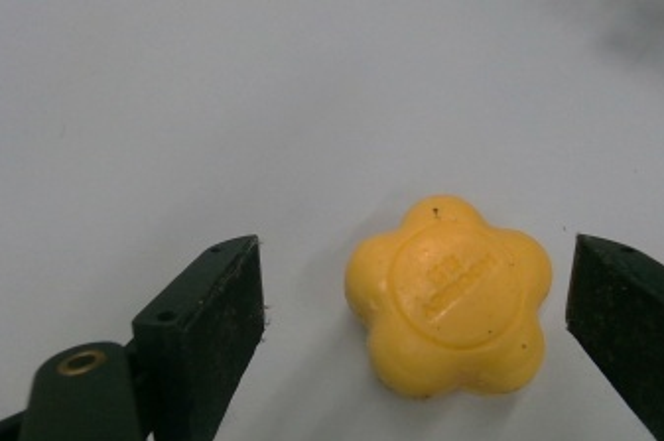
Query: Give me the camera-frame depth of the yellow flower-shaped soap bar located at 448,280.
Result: 12.2 cm
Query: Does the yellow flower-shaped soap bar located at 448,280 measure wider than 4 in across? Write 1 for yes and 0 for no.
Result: 0
